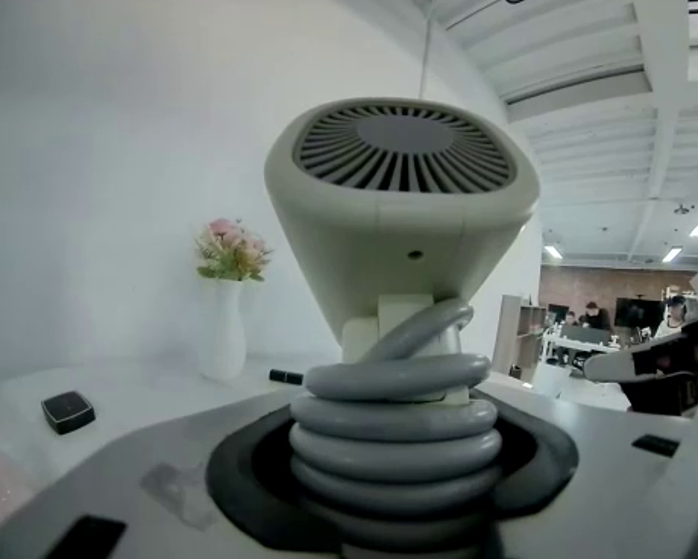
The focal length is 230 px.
Weighing the point at (405, 126) against the point at (575, 254) for camera distance, the nearer is the point at (405, 126).
The point at (465, 149) is at a depth of 6.9 cm.
The Euclidean distance from the point at (465, 149) to the point at (367, 116) measures 4.3 cm.
